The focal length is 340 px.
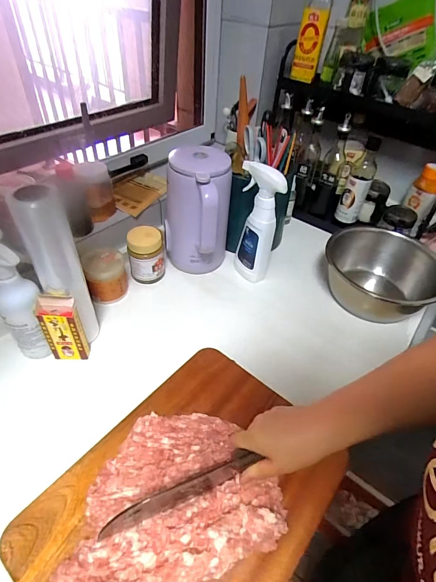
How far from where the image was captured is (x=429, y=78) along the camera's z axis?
0.789 meters

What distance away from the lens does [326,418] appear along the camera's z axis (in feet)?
1.269

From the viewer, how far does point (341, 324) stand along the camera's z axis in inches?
28.74

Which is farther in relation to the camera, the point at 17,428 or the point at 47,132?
the point at 47,132

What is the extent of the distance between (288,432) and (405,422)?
0.126 metres

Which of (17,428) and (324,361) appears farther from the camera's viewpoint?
(324,361)

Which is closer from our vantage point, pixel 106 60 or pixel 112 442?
pixel 112 442

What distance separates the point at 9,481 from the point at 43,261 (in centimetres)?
38.3

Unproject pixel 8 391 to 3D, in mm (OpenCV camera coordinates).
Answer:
(-383, 184, 620)

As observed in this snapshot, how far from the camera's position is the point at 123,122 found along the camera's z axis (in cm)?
104.2

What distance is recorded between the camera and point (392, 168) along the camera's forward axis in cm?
102.2

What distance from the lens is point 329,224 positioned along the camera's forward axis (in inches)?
38.27

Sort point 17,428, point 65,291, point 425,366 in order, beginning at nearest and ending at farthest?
point 425,366
point 65,291
point 17,428

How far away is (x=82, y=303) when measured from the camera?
0.603 meters

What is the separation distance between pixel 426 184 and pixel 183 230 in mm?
667

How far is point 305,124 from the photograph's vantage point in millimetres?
993

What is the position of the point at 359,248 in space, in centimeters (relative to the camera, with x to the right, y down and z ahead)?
(34.8, -10.5, 83.6)

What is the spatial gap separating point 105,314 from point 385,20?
3.217 ft

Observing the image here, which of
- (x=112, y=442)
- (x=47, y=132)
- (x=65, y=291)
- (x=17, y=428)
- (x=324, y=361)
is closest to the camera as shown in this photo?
(x=112, y=442)

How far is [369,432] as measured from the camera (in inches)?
14.75

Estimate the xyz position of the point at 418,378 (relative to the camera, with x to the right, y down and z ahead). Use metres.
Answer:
(0.221, 0.096, 0.373)

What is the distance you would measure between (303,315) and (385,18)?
77.0 centimetres

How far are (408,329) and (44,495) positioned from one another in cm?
71.0
